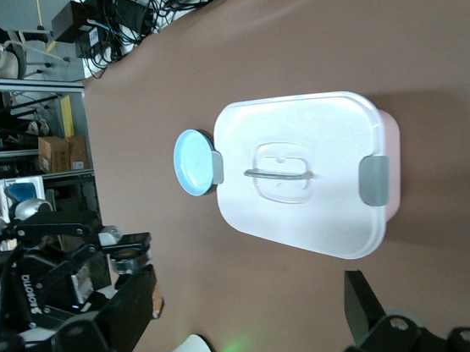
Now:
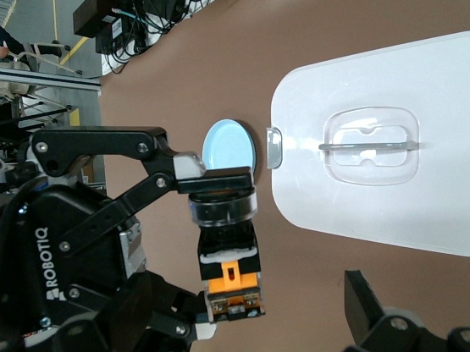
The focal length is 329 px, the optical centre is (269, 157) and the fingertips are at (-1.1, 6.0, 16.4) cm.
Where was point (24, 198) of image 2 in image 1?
[14, 258]
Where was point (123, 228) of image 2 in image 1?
[73, 273]
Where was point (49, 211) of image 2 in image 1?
[29, 265]
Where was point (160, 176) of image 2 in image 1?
[91, 246]
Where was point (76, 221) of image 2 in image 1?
[45, 270]
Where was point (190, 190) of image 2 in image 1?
[110, 252]
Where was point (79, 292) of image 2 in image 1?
[50, 309]
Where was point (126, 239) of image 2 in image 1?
[76, 278]
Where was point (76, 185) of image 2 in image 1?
[45, 248]
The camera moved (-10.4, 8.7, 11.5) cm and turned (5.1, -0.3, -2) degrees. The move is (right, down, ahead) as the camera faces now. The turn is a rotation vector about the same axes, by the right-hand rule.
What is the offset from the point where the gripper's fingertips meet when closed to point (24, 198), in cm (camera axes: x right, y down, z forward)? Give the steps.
Same point in image 1: (14, 258)
Lens distortion: small
Without the rotation = (14, 258) rotated by (-5.1, 0.3, 2) degrees = (5, 281)
Shift in y = 281 − 198 = 83 px
Pixels from centre = 281 − 157 = 124 px
Depth = (focal length × move down − pixels from centre × move ahead) / shift = (329 × 8.7 − 124 × 11.5) / 83 = (2862.3 − 1426) / 83 = 1436.3 / 83 = 17.3 cm
Right of the camera ≈ -13.1 cm
Down from the camera ≈ 2.2 cm
Offset = (right, down, depth) − fingertips = (-13.1, 2.2, 17.3) − (-1.1, 6.0, 16.4) = (-12.0, -3.8, 0.9) cm
Would closing now pinch that exact spot? no
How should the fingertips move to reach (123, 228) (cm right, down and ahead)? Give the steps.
Same point in image 1: (73, 273)
Lens distortion: small
Without the rotation = (73, 273) rotated by (-5.1, 0.3, 2) degrees = (64, 299)
Shift in y = 299 − 228 = 71 px
Pixels from centre = 299 − 157 = 142 px
Depth = (focal length × move down − pixels from centre × move ahead) / shift = (329 × 8.7 − 142 × 11.5) / 71 = (2862.3 − 1633) / 71 = 1229.3 / 71 = 17.3 cm
Right of the camera = (x − centre x) × depth / focal length = (123 − 269) × 17.3 / 329 = -7.7 cm
Down from the camera = (y − centre y) × depth / focal length = (228 − 157) × 17.3 / 329 = 3.7 cm
Offset = (right, down, depth) − fingertips = (-7.7, 3.7, 17.3) − (-1.1, 6.0, 16.4) = (-6.6, -2.3, 0.9) cm
Would closing now pinch that exact spot? no
